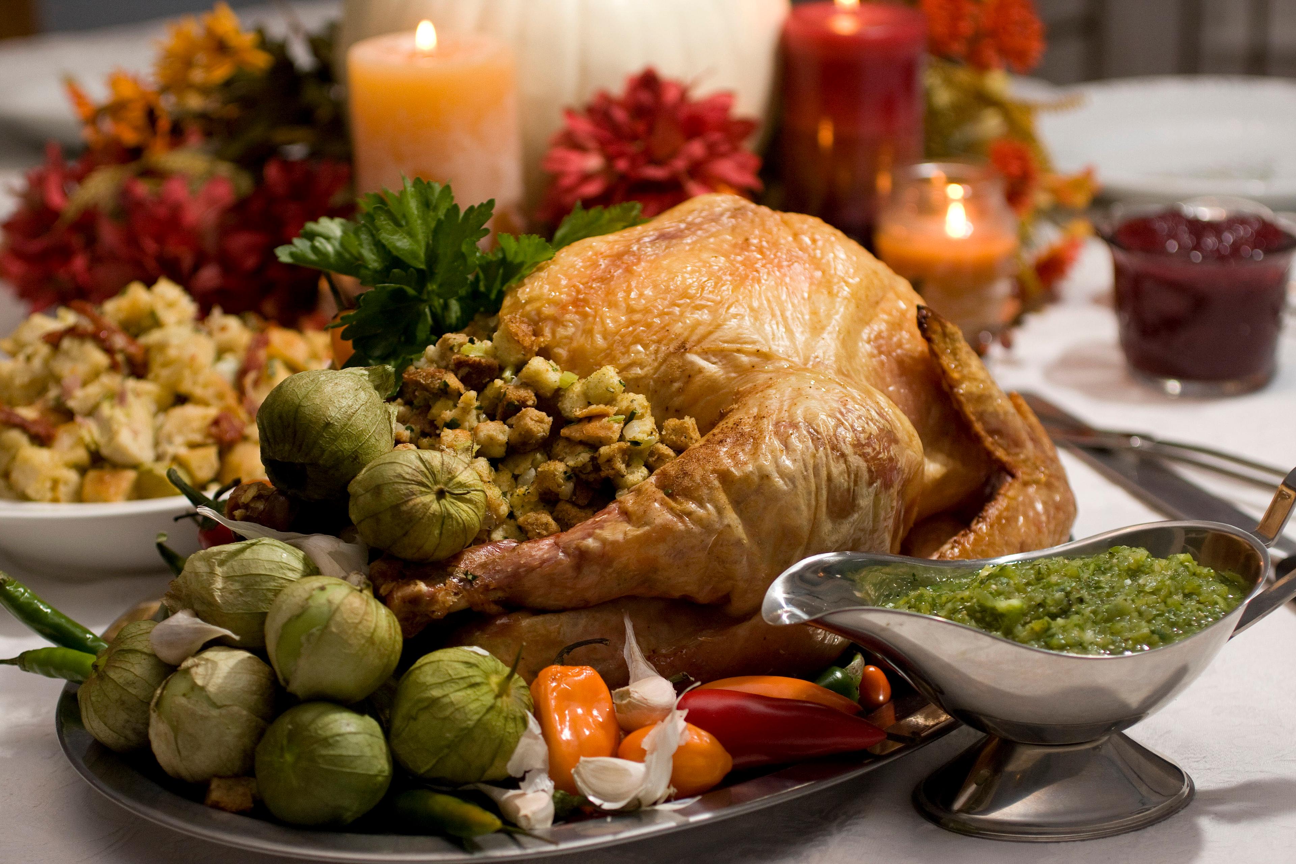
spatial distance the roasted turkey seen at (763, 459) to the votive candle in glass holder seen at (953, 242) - 15.8 in
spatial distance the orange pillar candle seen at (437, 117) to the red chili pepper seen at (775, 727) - 18.2 in
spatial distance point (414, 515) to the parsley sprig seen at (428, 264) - 5.5 in
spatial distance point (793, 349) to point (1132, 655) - 7.3 in
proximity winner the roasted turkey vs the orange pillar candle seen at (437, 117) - The roasted turkey
